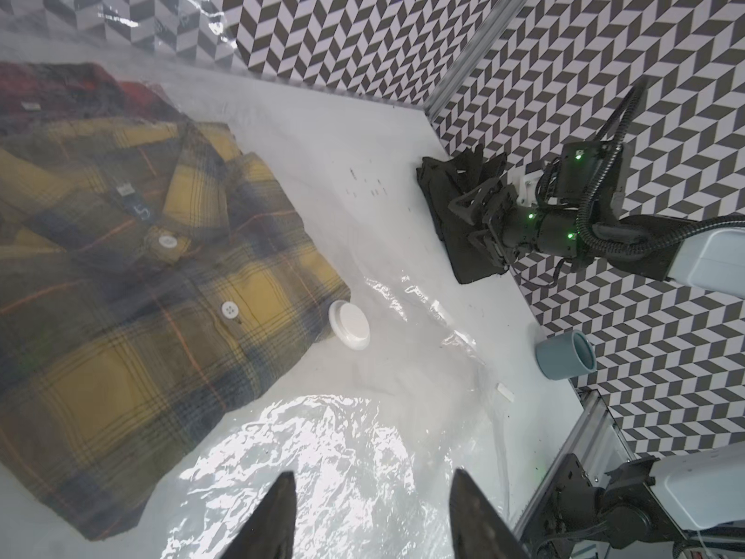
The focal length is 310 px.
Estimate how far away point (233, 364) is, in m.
0.260
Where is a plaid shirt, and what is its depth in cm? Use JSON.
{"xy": [75, 241], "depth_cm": 23.3}
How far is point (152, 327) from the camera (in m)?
0.233
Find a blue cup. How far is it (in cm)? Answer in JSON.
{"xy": [565, 354], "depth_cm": 55.2}
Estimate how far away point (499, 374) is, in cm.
52.9
